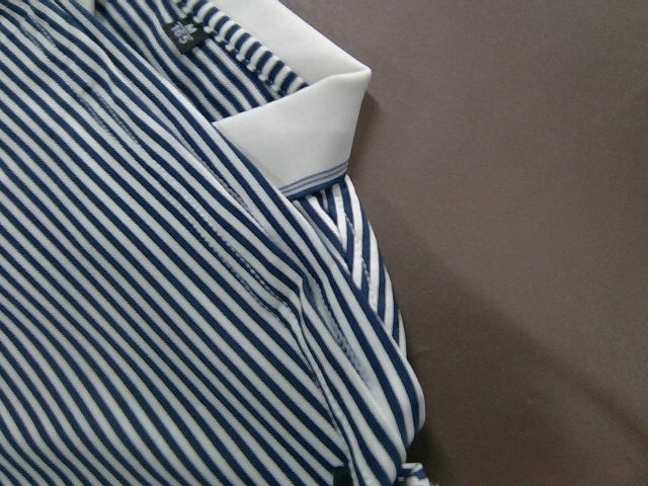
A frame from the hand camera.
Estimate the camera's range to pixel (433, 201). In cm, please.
about 17.7cm

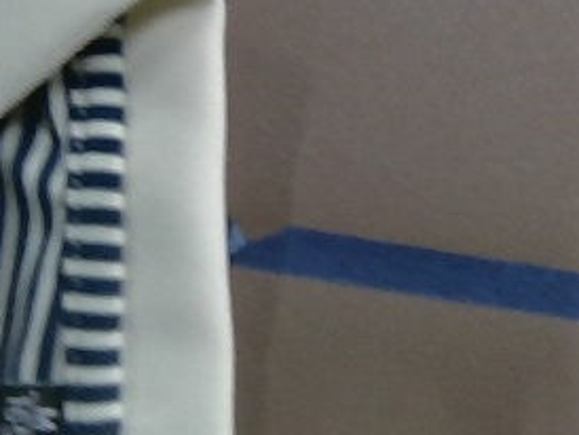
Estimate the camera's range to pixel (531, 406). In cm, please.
about 19.8cm

